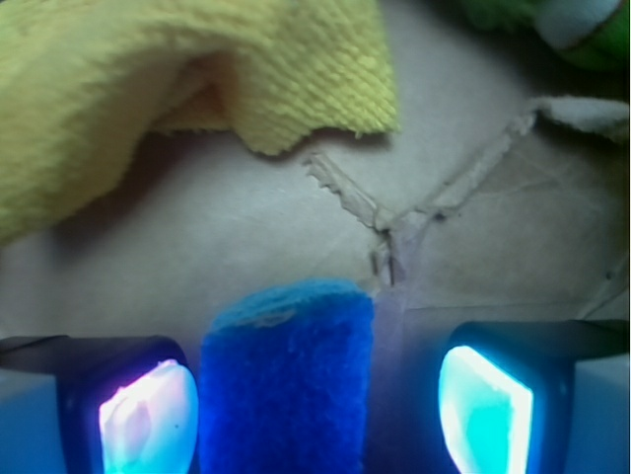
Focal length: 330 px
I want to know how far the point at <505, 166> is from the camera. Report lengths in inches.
Roughly 2.7 inches
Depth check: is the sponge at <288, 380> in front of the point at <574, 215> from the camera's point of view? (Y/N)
Y
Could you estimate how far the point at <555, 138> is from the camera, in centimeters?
Roughly 6.7 centimeters
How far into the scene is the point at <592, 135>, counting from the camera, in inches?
Roughly 2.7 inches
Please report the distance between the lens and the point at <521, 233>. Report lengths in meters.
Roughly 0.073 meters
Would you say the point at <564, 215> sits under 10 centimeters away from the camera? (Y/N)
Y
